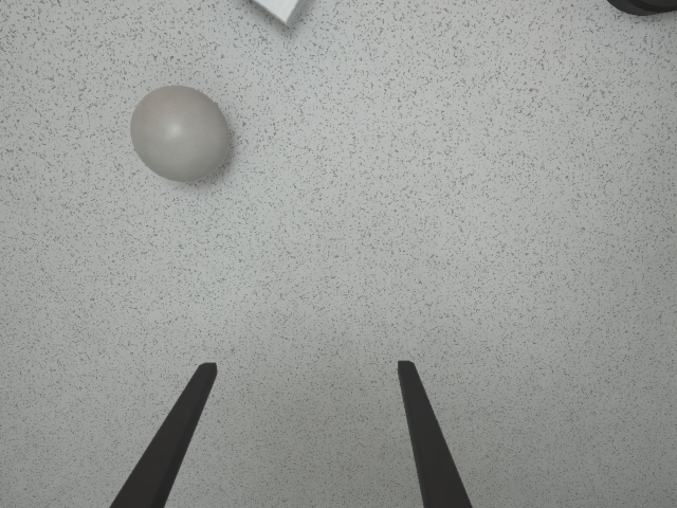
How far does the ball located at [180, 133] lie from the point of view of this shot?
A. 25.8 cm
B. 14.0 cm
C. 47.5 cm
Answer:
A
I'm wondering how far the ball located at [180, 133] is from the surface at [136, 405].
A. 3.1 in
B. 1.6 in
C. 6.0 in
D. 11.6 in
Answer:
D
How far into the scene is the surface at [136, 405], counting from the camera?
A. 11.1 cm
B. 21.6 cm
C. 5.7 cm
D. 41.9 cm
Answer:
D
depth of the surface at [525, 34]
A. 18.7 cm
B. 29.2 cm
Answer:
B
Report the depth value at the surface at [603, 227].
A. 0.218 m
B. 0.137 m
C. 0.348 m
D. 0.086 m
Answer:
C
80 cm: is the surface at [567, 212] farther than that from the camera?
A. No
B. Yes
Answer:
A
